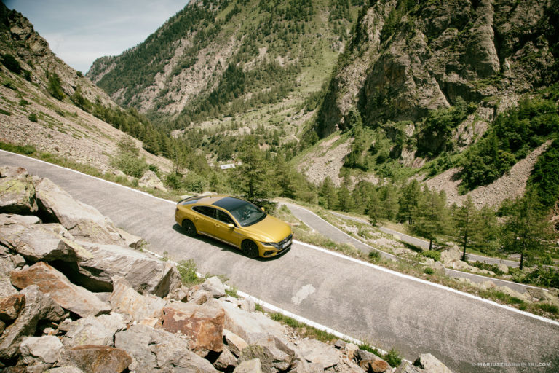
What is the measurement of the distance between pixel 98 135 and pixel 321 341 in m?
48.7

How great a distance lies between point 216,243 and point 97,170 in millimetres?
14108

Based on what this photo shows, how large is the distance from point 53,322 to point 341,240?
994 inches

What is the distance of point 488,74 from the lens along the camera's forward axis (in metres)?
51.0

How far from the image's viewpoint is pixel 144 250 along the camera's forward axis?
818 cm

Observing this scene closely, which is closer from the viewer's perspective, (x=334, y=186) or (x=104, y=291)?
(x=104, y=291)

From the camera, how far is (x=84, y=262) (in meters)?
4.87

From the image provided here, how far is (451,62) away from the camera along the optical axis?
55219 mm

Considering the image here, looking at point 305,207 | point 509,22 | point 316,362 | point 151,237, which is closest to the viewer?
point 316,362

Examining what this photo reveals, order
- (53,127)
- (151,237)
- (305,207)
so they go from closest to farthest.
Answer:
(151,237), (53,127), (305,207)

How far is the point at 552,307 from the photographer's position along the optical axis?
6.30 meters

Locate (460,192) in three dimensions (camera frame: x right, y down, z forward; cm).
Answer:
(3352, 115, 4347)

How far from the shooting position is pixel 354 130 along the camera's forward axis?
75.0m

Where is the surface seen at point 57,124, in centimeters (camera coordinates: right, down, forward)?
(-2798, -786, 2961)

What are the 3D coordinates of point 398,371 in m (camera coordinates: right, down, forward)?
(2.31, 3.59, 4.56)

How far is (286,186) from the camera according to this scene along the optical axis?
4950 cm

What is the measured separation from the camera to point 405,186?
175 feet

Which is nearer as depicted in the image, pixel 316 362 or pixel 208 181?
pixel 316 362

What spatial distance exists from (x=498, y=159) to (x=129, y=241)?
54.3 m

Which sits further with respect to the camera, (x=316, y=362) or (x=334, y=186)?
(x=334, y=186)

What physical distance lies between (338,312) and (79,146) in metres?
30.8

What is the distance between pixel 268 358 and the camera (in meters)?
3.95

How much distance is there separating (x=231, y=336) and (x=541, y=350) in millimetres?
7043
